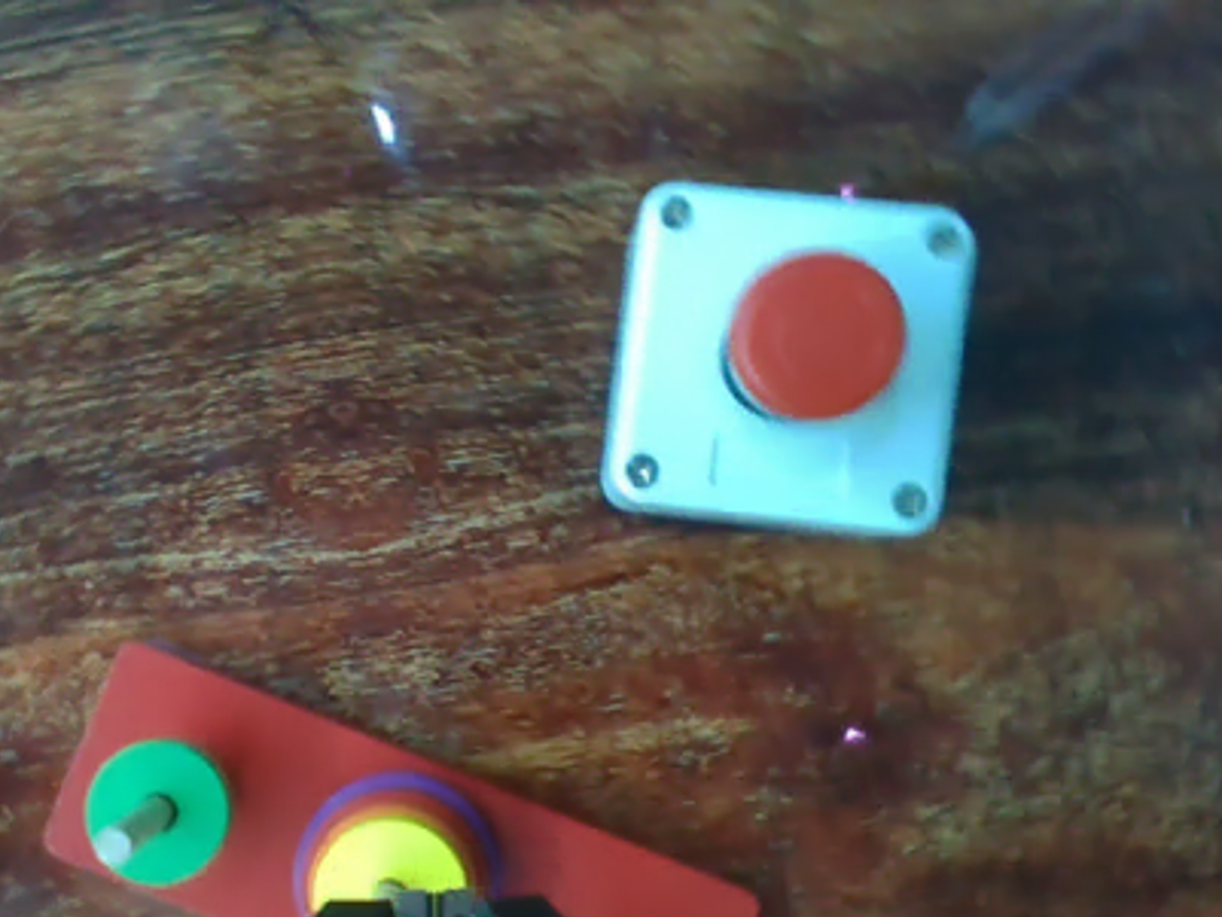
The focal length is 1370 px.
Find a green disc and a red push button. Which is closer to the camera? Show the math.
Green disc: at (153, 814), depth ~ 31.2 cm
Red push button: at (787, 361), depth ~ 26.7 cm
Depths: 26.7 < 31.2
Answer: red push button
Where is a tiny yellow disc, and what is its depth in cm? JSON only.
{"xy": [364, 860], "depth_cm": 32.2}
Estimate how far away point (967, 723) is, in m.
0.357
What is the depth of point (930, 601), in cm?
35.8
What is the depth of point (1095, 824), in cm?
35.5
